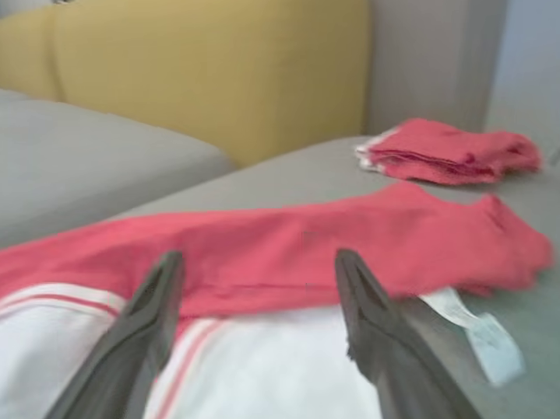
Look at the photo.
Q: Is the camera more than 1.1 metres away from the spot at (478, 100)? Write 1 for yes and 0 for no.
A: 0
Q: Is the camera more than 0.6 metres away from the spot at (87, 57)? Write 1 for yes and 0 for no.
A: 1
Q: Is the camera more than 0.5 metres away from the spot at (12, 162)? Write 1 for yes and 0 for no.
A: 1
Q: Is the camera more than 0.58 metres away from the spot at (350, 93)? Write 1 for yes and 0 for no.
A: 1
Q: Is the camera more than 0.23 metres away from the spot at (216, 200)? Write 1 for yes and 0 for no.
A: 1
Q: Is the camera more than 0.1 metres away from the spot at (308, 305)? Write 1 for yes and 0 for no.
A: 1
